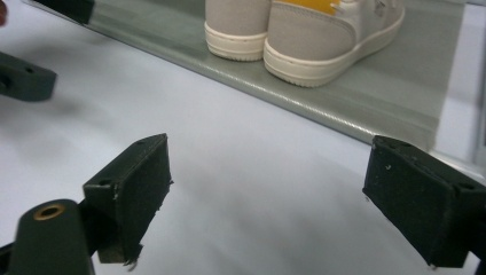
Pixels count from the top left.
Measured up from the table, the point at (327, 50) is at 3.1 centimeters.
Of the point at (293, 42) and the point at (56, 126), the point at (56, 126) is lower.
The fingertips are 2.8 centimeters off the table.
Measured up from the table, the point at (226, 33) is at 2.7 centimeters.
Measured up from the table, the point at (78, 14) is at 3.1 centimeters.
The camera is 11.9 centimeters above the table.
